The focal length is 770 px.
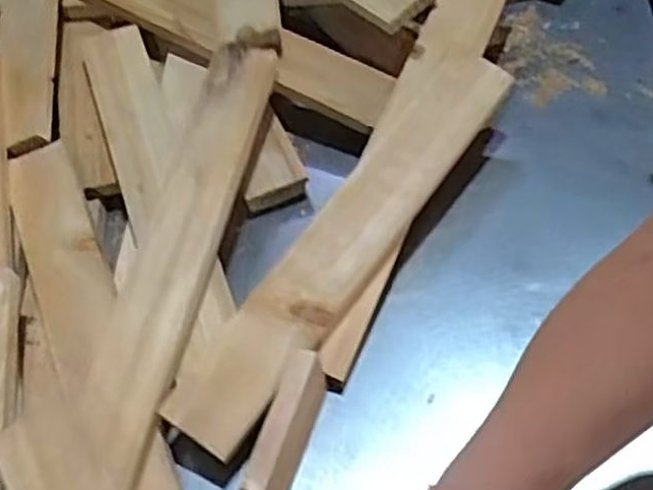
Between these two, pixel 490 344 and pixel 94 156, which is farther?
pixel 94 156

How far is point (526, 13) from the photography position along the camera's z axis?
944 millimetres

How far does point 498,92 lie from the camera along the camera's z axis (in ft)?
2.586

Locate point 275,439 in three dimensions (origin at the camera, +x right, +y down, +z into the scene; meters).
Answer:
(-0.038, 0.147, 0.580)

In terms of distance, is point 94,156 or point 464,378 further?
point 94,156

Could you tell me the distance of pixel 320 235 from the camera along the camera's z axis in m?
0.686

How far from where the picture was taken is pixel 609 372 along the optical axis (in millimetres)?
395

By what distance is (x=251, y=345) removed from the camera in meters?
0.651

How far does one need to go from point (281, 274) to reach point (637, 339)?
0.343 meters

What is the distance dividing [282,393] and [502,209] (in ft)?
1.019

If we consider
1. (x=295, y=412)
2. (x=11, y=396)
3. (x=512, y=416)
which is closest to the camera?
(x=512, y=416)

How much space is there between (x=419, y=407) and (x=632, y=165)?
355 millimetres

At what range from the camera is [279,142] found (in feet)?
2.790

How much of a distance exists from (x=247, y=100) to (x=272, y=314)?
0.895 feet

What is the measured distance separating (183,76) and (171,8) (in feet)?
0.303

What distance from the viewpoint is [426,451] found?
0.641 meters

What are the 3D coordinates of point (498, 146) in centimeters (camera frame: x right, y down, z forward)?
(18.6, -10.6, 82.8)

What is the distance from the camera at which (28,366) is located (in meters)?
0.719

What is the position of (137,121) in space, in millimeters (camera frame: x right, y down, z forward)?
(-207, -135, 845)

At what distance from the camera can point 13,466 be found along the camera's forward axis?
0.577 metres

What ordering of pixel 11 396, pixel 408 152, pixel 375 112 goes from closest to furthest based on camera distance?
1. pixel 11 396
2. pixel 408 152
3. pixel 375 112

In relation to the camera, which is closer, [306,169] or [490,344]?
[490,344]

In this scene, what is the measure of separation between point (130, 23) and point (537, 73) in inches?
19.30
